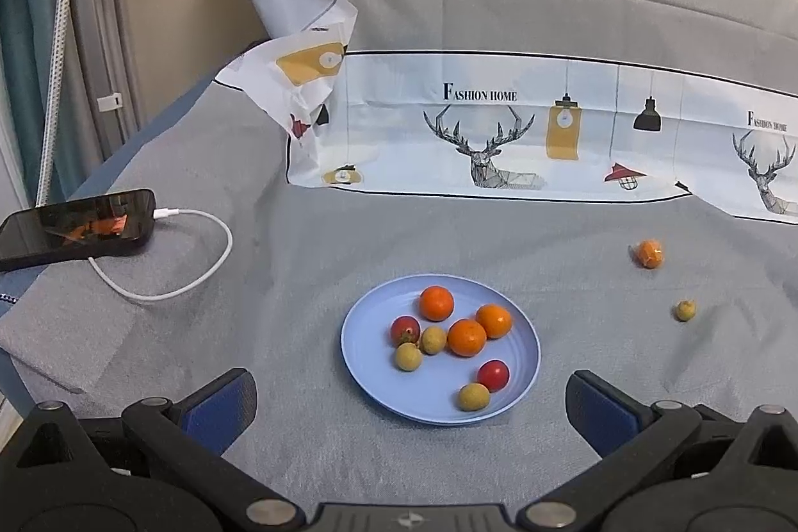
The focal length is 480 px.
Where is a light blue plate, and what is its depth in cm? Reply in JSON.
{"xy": [364, 382], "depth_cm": 43.6}
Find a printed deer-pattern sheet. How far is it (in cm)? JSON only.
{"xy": [556, 138], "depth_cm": 81.2}
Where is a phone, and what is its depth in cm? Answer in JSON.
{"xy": [76, 231], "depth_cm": 32.1}
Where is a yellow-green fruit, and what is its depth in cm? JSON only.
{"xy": [684, 309], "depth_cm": 52.5}
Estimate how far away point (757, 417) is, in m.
0.078
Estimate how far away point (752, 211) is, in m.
0.751
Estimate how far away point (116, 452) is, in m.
0.079
